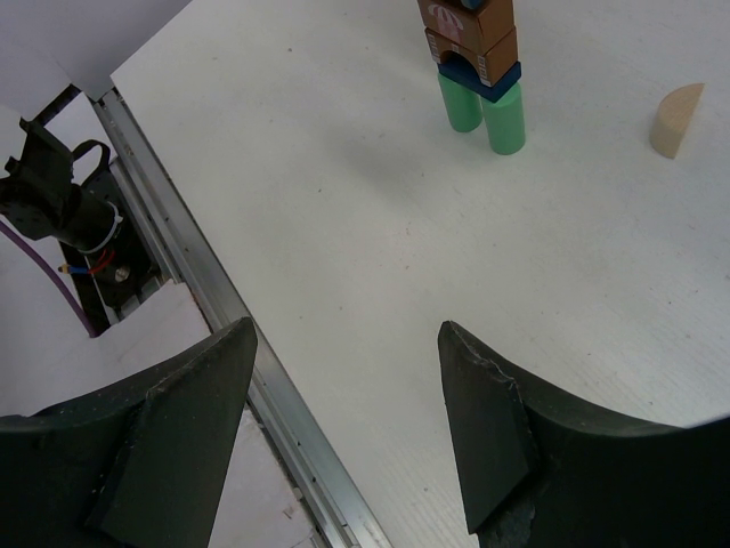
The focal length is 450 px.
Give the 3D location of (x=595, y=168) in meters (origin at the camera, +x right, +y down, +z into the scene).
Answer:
(0.180, -0.087, 0.345)

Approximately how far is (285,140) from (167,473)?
1.439 feet

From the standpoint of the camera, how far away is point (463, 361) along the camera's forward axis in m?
0.115

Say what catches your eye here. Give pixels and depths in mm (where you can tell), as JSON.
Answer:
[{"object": "brown wooden brick", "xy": [468, 14]}, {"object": "brown wooden arch", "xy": [497, 61], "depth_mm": 301}]

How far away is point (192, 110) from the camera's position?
0.563 metres

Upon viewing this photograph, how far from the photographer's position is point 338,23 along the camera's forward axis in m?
0.521

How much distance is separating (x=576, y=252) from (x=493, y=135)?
0.116m

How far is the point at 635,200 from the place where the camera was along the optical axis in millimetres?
326

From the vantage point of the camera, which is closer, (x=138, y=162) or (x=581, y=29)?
(x=581, y=29)

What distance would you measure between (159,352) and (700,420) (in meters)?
0.438

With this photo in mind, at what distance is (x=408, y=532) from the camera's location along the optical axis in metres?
0.300

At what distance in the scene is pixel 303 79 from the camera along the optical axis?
0.506 meters

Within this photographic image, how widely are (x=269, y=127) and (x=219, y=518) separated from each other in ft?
1.273

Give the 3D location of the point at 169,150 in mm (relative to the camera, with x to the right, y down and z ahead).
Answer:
(-242, -161, 549)

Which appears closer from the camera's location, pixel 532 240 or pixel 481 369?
pixel 481 369

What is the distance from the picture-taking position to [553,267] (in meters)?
0.329

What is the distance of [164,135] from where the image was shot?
1.849ft
